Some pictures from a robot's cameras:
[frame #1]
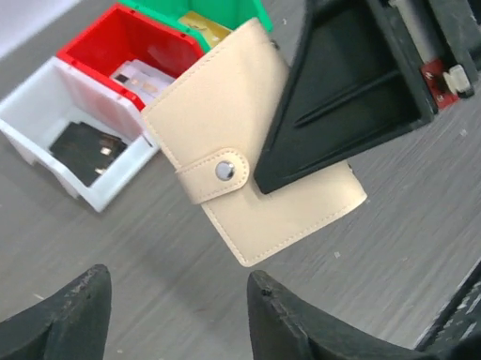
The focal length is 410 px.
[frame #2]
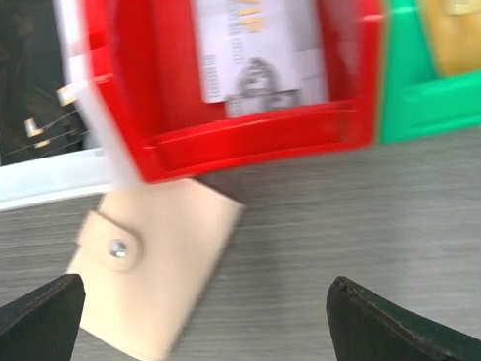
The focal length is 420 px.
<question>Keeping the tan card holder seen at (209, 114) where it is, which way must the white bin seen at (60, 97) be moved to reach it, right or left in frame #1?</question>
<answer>right</answer>
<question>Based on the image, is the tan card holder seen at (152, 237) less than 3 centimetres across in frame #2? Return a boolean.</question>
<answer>false</answer>
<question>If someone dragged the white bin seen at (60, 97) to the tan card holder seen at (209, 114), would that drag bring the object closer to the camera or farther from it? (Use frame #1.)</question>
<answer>closer</answer>
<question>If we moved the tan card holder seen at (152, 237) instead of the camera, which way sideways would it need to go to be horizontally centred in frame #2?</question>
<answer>right</answer>
